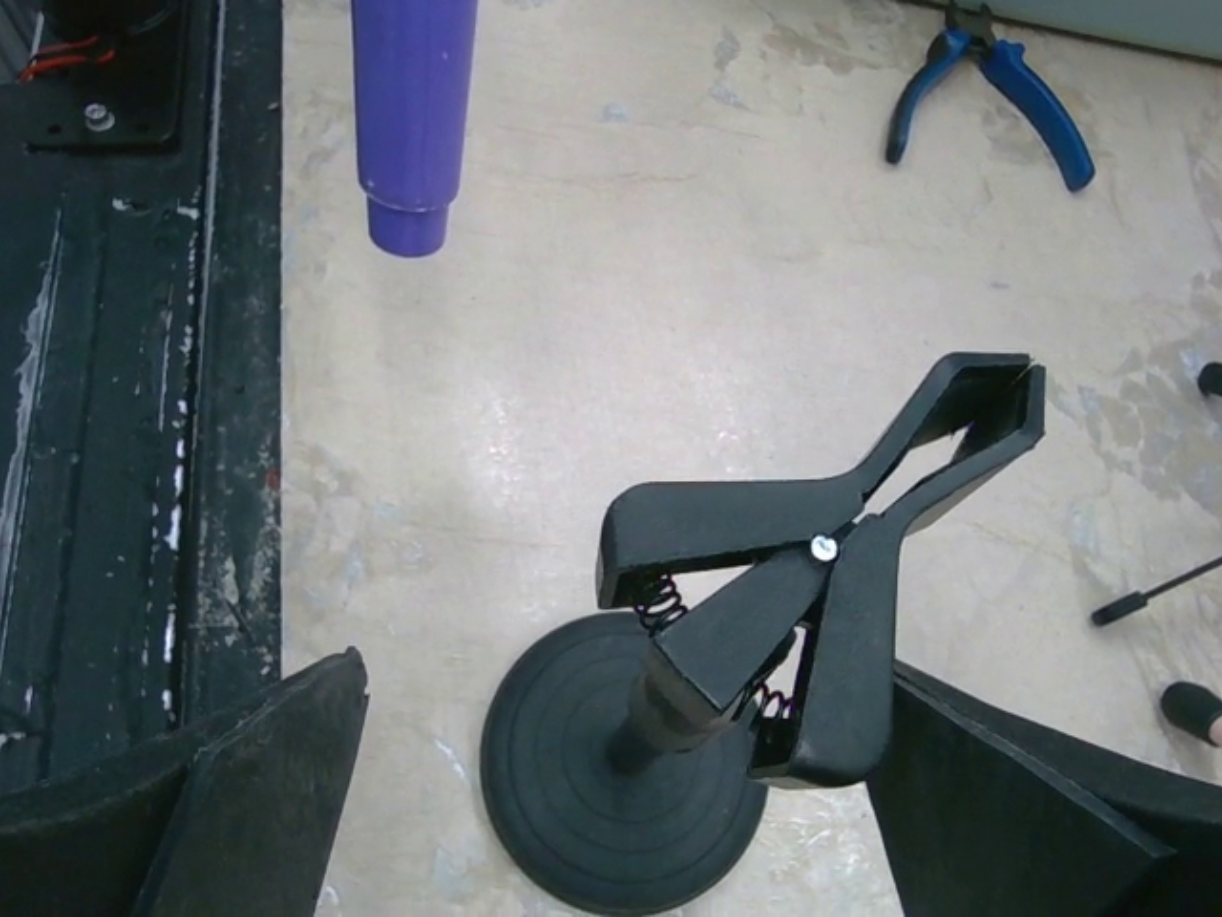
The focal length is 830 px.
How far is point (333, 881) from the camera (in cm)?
29.1
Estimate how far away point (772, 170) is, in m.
0.46
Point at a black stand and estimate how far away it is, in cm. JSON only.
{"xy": [617, 759], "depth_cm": 30.1}
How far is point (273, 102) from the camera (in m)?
0.45
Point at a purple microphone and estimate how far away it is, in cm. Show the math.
Location: (409, 90)
Edge pixels: (358, 127), (464, 127)
Apparent size = 464 - 358 = 106 px
Physical size ≈ 3.0 cm
Distance from the camera = focal length * physical size / apparent size = 830 * 3.0 / 106 = 23.5 cm
